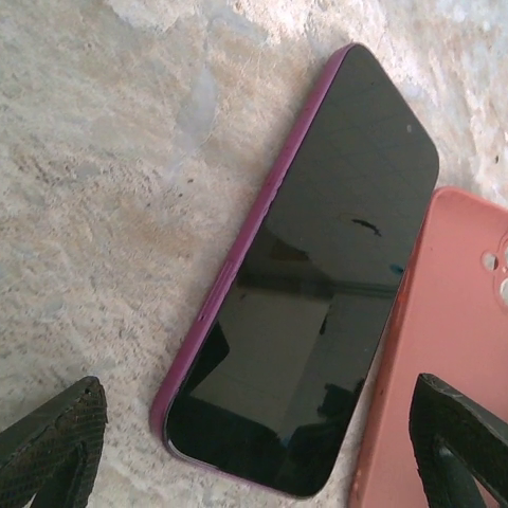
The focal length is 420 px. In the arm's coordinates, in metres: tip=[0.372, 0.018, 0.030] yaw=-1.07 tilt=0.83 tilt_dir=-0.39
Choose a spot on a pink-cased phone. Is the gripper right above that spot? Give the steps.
Pink-cased phone: at (197, 333)
Spot straight below the gripper: (213, 381)
Gap right in the image ~ -0.002 m
Gap up in the image ~ 0.013 m
Image right, in the arm's axes = (cos(yaw), sin(yaw)) = (cos(-1.07), sin(-1.07)) = (0.480, -0.877)
Image up, in the arm's axes = (-sin(yaw), cos(yaw)) = (0.877, 0.480)
Move = gap right * image right + gap up * image up = -0.002 * (0.480, -0.877) + 0.013 * (0.877, 0.480) = (0.010, 0.008) m
Goal = tip + move = (0.372, 0.018) + (0.010, 0.008) = (0.382, 0.026) m
Length of the move = sqrt(0.010**2 + 0.008**2) = 0.013 m
Lined up (within 0.02 m)? 0.013 < 0.02, so yes
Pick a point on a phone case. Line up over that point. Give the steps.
Phone case: at (460, 328)
Spot straight below the gripper: (213, 381)
Gap right in the image ~ 0.130 m
Gap up in the image ~ 0.000 m
Image right, in the arm's axes = (cos(yaw), sin(yaw)) = (cos(-1.07), sin(-1.07)) = (0.480, -0.877)
Image up, in the arm's axes = (-sin(yaw), cos(yaw)) = (0.877, 0.480)
Move = gap right * image right + gap up * image up = 0.130 * (0.480, -0.877) + 0.000 * (0.877, 0.480) = (0.062, -0.114) m
Goal = tip + move = (0.372, 0.018) + (0.062, -0.114) = (0.434, -0.096) m
Length of the move = sqrt(0.062**2 + (-0.114)**2) = 0.130 m
Lined up already (within 0.02 m)? 0.130 >= 0.02, so no
